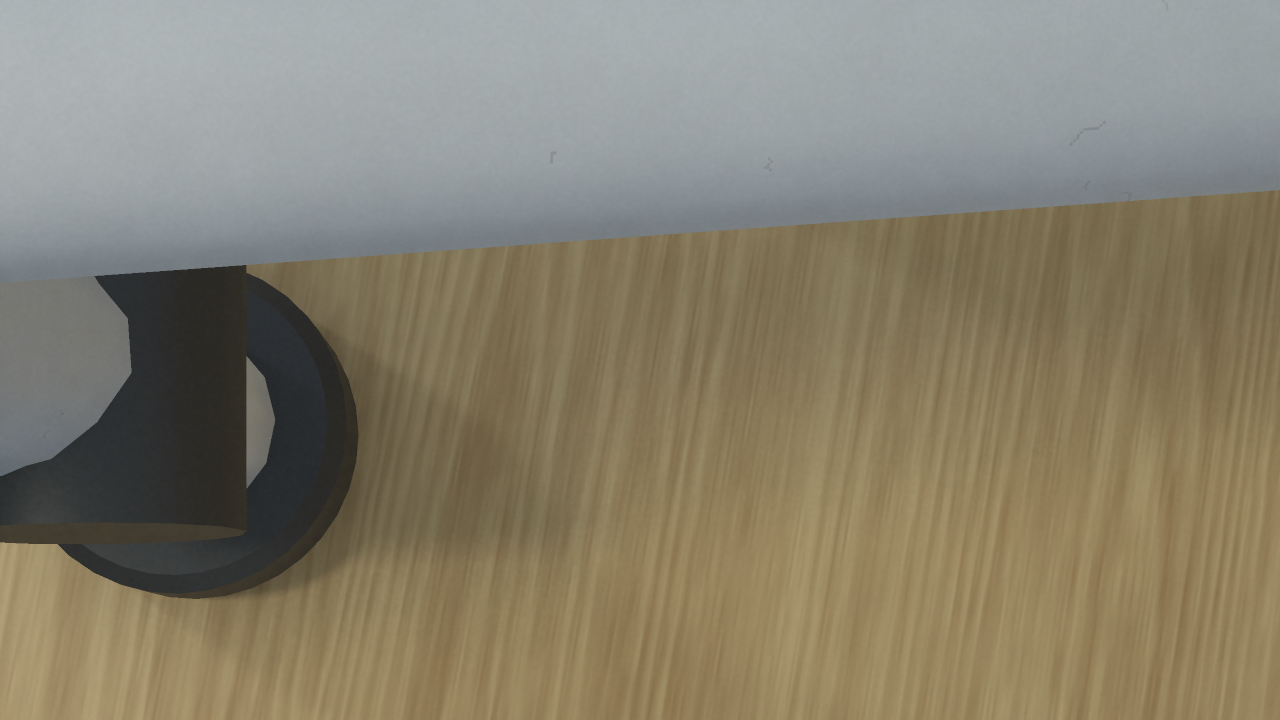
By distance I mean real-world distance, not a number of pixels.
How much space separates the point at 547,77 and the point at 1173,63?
0.09m

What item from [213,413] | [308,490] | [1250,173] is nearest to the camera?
[1250,173]

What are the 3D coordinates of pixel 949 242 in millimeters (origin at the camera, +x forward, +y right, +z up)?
(674, 75, 28)

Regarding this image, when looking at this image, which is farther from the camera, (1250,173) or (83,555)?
(83,555)

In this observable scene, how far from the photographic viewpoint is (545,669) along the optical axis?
0.66 meters

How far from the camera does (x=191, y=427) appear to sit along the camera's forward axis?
0.52 meters

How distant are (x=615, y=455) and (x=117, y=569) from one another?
121mm

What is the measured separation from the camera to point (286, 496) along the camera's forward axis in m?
0.63

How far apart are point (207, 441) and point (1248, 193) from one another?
11.09 inches

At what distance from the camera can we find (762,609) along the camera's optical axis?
0.66m

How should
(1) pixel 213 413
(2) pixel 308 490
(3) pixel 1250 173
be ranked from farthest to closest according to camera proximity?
1. (2) pixel 308 490
2. (1) pixel 213 413
3. (3) pixel 1250 173

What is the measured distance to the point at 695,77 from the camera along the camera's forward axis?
1.181ft

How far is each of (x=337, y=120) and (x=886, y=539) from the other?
1.103 ft

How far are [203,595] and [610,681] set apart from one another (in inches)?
3.85

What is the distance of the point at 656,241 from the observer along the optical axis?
67.4 cm

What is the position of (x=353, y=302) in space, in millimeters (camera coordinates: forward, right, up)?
(672, -69, 14)

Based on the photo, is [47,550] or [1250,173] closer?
[1250,173]

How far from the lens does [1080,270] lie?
0.67 meters

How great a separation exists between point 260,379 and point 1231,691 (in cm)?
24.0

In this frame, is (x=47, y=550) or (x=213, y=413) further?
(x=47, y=550)

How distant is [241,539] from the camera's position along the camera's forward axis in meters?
0.63

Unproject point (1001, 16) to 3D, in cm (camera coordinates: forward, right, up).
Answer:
(36.9, 4.8, 4.6)

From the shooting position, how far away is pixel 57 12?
346 millimetres
